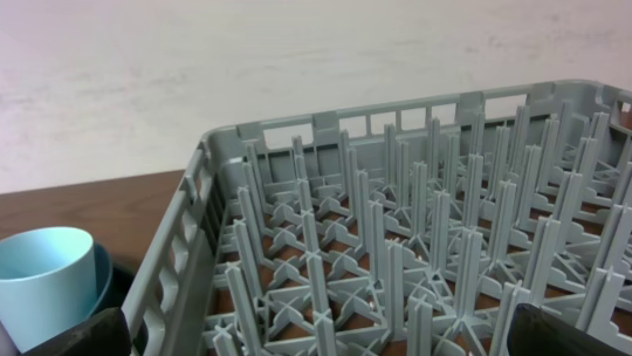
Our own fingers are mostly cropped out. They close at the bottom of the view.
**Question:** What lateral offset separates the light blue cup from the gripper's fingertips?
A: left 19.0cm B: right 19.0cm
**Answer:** A

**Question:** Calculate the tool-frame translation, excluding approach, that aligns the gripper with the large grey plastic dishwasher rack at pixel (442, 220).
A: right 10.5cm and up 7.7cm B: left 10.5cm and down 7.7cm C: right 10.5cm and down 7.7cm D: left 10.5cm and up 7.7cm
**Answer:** C

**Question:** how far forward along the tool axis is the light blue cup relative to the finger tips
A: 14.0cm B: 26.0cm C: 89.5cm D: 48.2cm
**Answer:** A

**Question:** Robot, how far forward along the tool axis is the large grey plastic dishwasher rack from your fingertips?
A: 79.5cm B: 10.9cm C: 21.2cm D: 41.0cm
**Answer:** C

